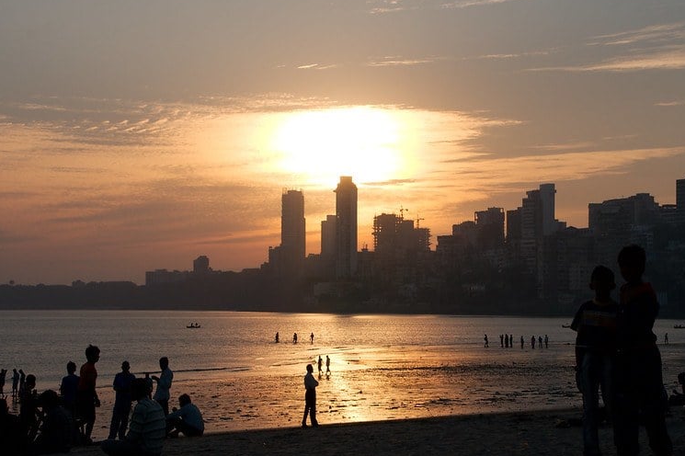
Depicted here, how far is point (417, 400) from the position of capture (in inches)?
1493

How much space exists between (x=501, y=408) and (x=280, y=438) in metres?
15.9

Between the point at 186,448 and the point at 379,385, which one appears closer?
the point at 186,448

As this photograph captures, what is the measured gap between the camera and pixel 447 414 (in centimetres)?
3146

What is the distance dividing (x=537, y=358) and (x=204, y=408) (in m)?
45.9

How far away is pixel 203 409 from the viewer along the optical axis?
117 ft

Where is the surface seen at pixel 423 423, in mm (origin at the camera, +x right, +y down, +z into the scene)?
(1979, 4782, 22284)

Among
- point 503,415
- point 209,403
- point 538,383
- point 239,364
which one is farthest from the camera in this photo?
point 239,364

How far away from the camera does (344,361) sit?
77.6 m

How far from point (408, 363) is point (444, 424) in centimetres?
5008

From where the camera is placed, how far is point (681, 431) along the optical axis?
1503 cm

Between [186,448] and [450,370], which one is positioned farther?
[450,370]

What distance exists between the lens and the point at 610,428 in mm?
16684

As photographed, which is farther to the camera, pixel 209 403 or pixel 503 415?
pixel 209 403

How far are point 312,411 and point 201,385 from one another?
2864 cm

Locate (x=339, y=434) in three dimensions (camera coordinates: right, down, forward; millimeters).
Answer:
(-59, 4389, 19351)

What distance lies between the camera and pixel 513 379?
5111cm

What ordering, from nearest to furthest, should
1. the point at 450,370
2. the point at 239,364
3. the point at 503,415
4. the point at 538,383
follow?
the point at 503,415, the point at 538,383, the point at 450,370, the point at 239,364

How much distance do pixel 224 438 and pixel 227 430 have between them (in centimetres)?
889

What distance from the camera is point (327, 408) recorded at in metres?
34.0

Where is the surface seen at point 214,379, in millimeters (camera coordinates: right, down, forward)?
(-8098, 9588, 57645)

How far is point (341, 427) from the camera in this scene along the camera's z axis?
22.5 meters

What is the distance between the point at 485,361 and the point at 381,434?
54.7 meters
